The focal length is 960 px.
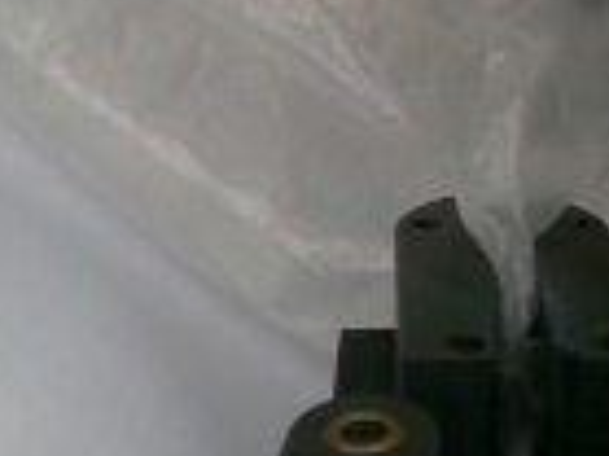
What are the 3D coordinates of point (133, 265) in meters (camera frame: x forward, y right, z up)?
(0.137, -0.023, -0.005)

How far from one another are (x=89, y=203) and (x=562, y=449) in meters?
0.087

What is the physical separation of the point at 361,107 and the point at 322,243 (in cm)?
2.2

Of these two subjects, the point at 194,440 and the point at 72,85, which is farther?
the point at 72,85

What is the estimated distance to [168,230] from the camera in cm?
13.0

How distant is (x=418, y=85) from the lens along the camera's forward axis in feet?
0.423

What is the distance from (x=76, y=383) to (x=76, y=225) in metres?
0.024

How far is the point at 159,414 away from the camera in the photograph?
0.421 ft

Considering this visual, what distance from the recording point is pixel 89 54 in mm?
149

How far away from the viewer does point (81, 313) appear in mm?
137

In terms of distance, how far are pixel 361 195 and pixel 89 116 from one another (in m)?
0.043

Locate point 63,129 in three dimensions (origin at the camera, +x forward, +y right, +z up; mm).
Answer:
(143, -34, 14)

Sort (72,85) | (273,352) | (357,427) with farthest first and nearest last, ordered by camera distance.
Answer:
(72,85), (273,352), (357,427)

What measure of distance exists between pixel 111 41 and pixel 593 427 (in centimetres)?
10.3

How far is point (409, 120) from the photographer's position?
0.433ft

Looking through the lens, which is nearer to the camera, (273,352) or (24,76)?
(273,352)

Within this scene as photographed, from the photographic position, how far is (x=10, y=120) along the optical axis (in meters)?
0.151

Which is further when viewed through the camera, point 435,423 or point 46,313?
point 46,313

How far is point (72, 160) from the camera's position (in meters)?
0.140

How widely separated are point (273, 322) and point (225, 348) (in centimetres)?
1.2

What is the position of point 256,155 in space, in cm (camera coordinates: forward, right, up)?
(13.3, -0.6, 1.0)

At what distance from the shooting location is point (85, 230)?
5.50 inches

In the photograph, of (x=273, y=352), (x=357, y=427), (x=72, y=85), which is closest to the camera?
(x=357, y=427)
